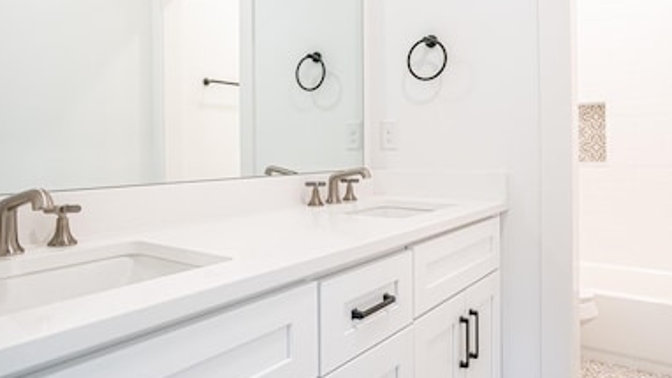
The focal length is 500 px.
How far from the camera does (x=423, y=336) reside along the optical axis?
124cm

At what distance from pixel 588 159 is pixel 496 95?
172 cm

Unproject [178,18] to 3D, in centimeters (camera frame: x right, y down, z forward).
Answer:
(-42, -46, 129)

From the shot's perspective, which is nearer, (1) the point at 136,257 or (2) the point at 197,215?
(1) the point at 136,257

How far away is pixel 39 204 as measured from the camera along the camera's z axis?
2.63 feet

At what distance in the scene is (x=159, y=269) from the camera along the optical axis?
3.35 feet

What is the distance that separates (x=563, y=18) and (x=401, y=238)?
99 cm

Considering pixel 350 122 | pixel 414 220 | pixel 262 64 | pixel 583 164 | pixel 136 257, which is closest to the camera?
pixel 136 257

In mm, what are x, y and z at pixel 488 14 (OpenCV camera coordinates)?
(529, -609, 1709)

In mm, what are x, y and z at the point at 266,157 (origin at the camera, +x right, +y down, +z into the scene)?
(-227, -107, 1615)

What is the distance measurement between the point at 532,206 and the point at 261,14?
3.59 feet

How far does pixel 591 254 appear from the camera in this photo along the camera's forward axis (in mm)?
3156

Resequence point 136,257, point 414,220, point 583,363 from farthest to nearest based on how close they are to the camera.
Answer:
point 583,363, point 414,220, point 136,257

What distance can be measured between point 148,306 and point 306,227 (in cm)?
65

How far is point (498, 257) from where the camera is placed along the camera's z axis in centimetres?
172

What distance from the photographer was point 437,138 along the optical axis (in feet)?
6.08

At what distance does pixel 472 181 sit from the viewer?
1.78 metres

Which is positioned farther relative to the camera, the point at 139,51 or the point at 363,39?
the point at 363,39

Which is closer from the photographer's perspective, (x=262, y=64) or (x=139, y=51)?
(x=139, y=51)

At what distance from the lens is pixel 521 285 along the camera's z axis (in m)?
1.74

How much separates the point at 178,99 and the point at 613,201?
2738 mm

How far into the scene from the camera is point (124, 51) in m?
1.17

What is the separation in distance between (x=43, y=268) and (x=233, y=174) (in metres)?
0.65
